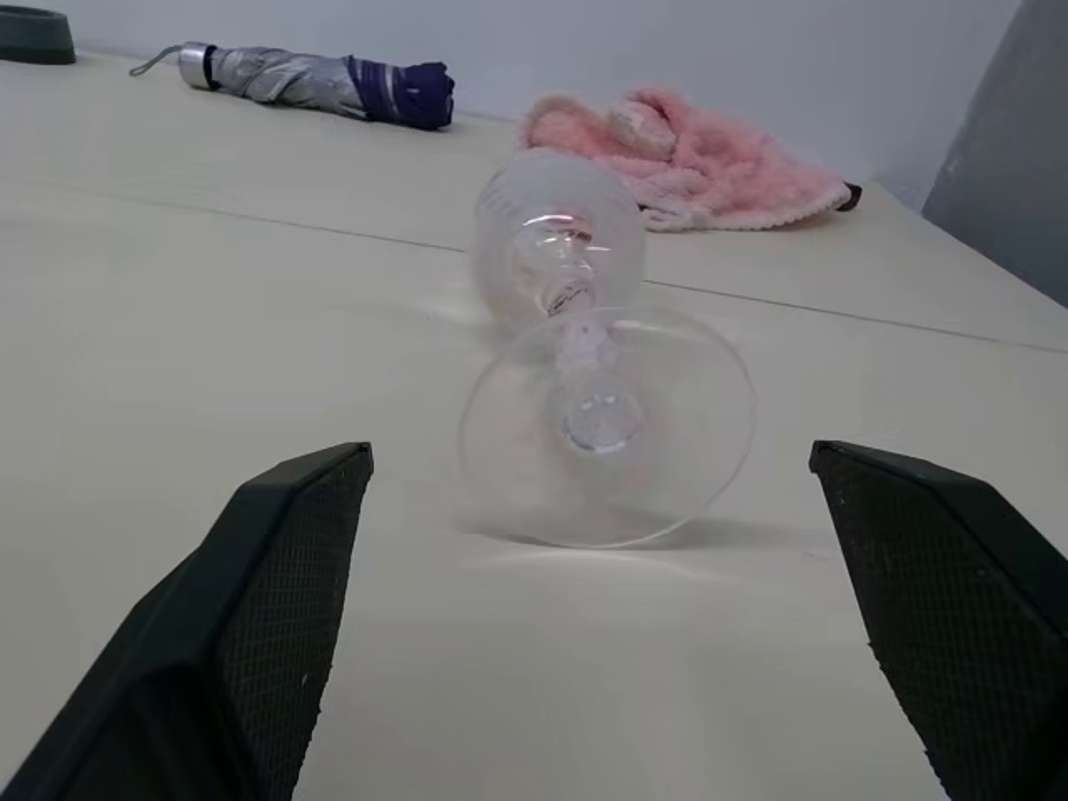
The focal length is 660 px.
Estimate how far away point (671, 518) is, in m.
0.186
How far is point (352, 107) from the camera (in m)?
0.568
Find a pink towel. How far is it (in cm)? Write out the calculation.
Location: (695, 167)
Opposite edges: (534, 105), (796, 220)
Size in the image = √((796 - 534)² + (220 - 105)²) = 286 px
True size ≈ 21.0 cm
Depth = focal length · true size / size in the image = 660 · 21.0 / 286 = 48.5 cm
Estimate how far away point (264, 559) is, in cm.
6.5
